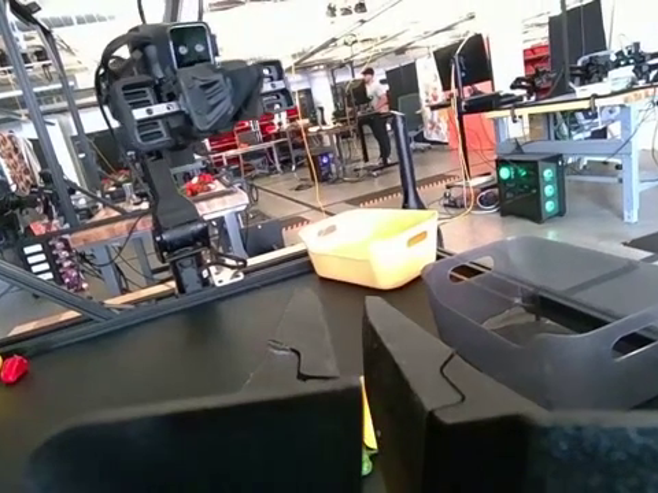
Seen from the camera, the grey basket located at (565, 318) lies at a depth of 0.47 meters.
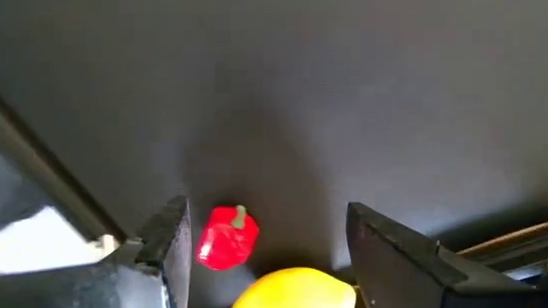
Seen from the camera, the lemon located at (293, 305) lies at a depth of 0.17 meters.
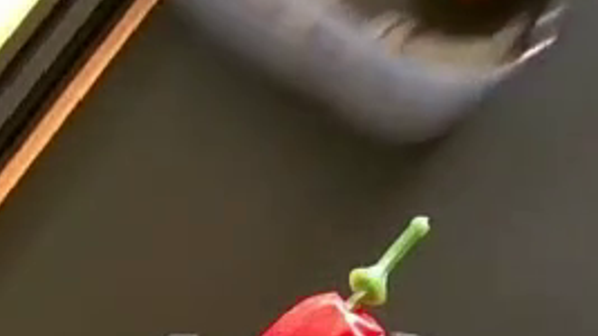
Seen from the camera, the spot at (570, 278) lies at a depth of 0.25 meters.
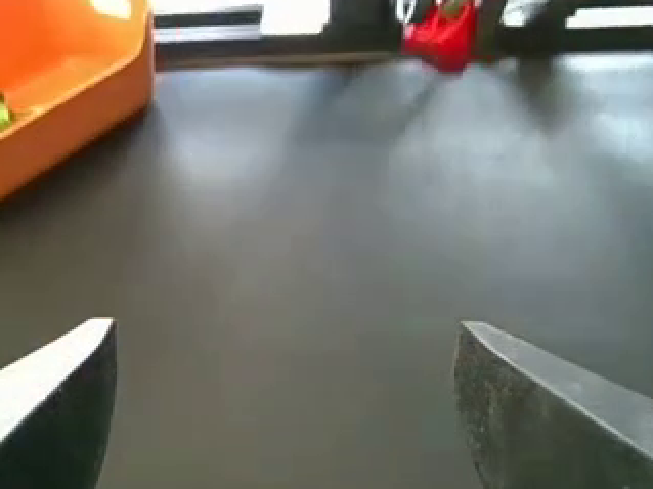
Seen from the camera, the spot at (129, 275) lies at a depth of 0.37 meters.
